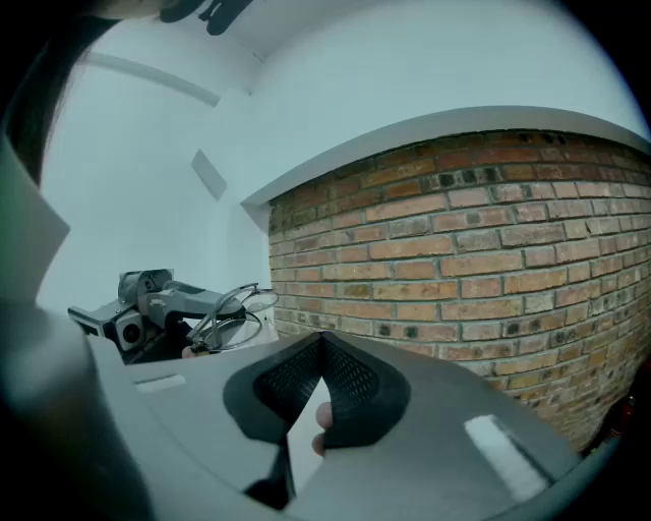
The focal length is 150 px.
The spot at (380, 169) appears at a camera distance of 45.4 cm.
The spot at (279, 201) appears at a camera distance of 71.1 cm.
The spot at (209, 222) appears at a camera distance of 58.3 cm.
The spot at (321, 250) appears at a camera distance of 56.3 cm.
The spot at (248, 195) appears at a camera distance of 58.7 cm.
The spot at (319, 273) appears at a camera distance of 56.5 cm.
